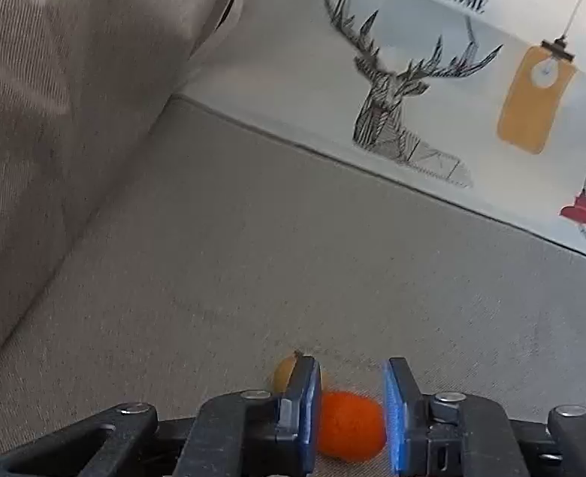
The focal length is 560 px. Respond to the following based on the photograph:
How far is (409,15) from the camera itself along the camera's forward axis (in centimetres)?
51.1

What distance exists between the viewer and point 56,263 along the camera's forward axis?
0.252 m

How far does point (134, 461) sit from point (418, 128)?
48.6 cm

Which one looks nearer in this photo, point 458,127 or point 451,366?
point 451,366

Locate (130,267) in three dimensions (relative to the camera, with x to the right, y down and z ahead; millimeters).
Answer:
(-86, 15, 286)

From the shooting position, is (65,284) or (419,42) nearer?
(65,284)

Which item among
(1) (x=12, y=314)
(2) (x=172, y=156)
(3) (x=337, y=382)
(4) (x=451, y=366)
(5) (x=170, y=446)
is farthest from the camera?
(2) (x=172, y=156)

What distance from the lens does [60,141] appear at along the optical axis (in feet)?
0.665

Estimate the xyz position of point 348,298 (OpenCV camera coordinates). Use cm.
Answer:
(3.4, 3.7, 34.4)

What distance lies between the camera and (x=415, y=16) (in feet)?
1.679

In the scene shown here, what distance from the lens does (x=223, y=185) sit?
14.83 inches

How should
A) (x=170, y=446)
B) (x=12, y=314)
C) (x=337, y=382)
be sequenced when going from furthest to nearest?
1. (x=337, y=382)
2. (x=12, y=314)
3. (x=170, y=446)

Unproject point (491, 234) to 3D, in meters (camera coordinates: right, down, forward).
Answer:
(0.171, -0.004, 0.464)

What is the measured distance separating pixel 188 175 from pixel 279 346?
13.7 cm

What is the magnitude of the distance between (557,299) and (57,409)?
381 mm

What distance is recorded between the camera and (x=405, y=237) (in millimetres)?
414

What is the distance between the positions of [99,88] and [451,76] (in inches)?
15.67

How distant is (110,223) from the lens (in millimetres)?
299

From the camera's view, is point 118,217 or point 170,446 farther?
point 118,217

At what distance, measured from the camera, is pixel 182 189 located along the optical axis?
355 millimetres

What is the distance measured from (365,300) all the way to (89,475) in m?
0.285

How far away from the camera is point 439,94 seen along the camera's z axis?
537 millimetres

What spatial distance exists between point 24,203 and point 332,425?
0.158 meters
